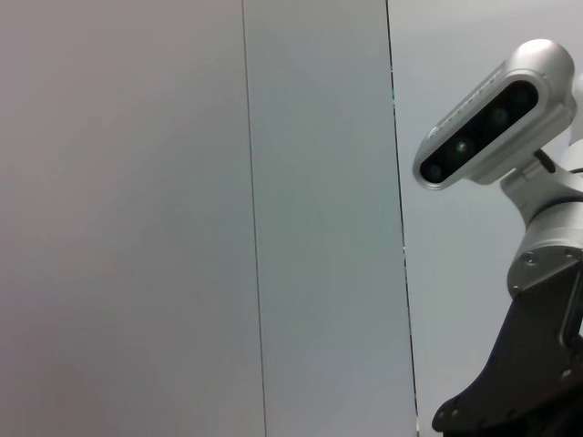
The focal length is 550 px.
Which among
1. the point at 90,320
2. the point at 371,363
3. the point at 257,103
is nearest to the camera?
the point at 90,320

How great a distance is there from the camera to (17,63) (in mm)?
427

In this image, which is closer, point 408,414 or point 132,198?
point 132,198

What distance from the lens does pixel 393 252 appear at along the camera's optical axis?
3.089 ft

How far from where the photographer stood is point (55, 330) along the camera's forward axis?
0.442m

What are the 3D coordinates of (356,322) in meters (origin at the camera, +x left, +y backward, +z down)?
(-0.106, -0.832, 0.153)

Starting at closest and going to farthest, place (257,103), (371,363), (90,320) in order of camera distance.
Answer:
1. (90,320)
2. (257,103)
3. (371,363)

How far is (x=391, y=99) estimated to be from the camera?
94.0cm

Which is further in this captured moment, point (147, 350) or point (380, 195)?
point (380, 195)

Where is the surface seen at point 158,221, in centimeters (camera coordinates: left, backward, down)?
(12.1, -53.1, 0.1)

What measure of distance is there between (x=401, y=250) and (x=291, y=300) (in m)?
0.331

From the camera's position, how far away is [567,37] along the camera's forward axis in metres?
0.781

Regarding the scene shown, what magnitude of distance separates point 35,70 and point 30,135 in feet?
0.170

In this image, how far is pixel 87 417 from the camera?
0.463m

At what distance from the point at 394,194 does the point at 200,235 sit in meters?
0.471

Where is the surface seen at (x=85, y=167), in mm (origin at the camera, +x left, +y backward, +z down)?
(168, -470, -45)

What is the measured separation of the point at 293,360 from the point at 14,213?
0.397m

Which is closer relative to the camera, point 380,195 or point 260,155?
point 260,155

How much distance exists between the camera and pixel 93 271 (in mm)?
472

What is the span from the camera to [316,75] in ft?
2.531

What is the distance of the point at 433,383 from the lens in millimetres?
938

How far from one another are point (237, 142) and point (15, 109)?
0.830ft

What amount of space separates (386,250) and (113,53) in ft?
1.868
